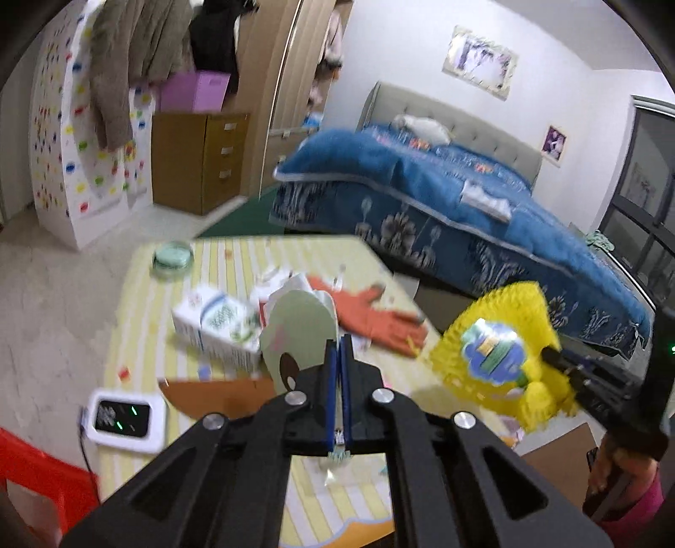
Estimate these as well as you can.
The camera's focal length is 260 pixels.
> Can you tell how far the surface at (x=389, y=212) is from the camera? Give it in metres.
Looks like 0.604 metres.
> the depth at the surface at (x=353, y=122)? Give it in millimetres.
It's 2219 millimetres away.
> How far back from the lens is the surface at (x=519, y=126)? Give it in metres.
It's about 1.826 metres away.
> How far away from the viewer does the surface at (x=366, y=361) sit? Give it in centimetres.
I'd estimate 30.6 centimetres.
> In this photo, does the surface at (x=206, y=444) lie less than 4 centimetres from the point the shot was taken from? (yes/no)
No
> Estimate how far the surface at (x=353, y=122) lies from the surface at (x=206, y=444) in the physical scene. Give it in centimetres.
273.9 centimetres
